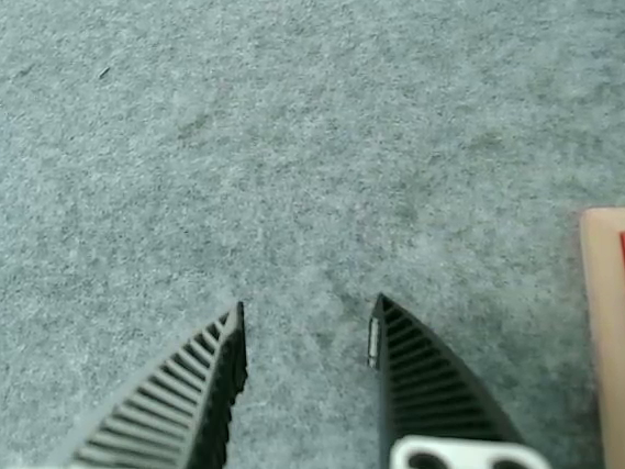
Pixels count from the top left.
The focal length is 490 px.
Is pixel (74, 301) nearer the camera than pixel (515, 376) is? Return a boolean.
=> false
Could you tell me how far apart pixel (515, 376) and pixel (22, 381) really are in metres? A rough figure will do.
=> Just about 0.18 metres.
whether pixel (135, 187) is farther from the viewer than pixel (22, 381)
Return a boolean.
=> true
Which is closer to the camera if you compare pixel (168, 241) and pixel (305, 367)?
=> Closer: pixel (305, 367)
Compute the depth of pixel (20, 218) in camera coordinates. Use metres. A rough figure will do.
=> The depth is 0.24 metres.
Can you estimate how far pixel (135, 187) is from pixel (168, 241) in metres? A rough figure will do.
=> ~0.04 metres
